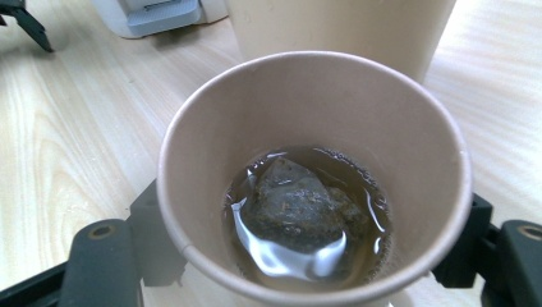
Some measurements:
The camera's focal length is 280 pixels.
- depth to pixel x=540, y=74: 182 mm.
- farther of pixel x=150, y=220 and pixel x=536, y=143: Pixel x=536, y=143.
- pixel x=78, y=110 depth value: 229 mm.
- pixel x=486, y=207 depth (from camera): 66 mm.
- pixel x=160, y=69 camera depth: 249 mm.
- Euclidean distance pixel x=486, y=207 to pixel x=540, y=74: 183 mm.
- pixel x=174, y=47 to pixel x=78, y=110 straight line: 103 mm.
